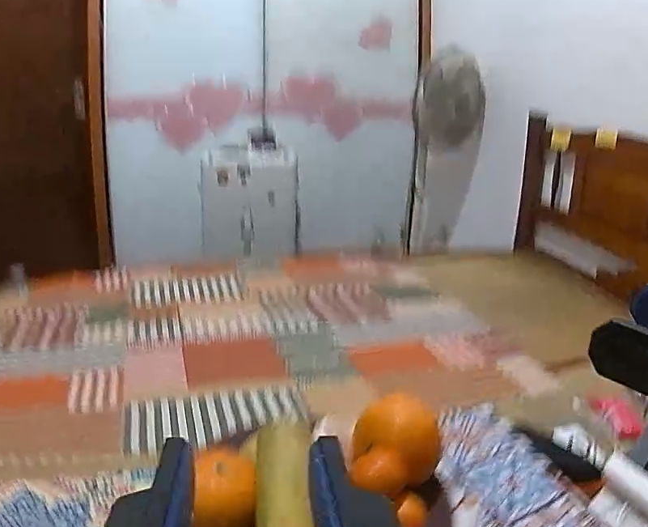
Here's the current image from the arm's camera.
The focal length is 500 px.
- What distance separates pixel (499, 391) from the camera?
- 0.851 metres
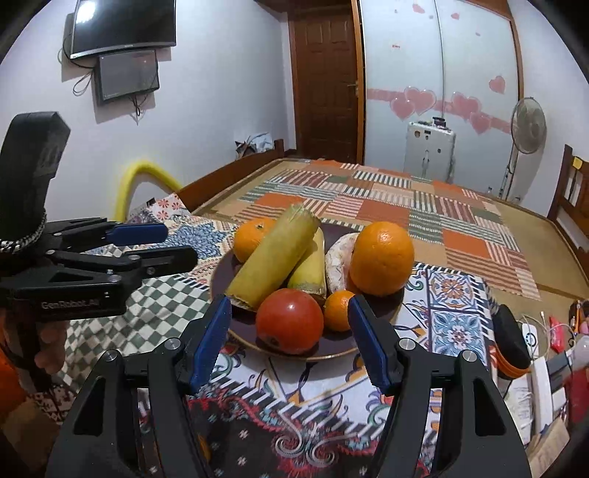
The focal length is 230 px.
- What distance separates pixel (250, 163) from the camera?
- 1.117 metres
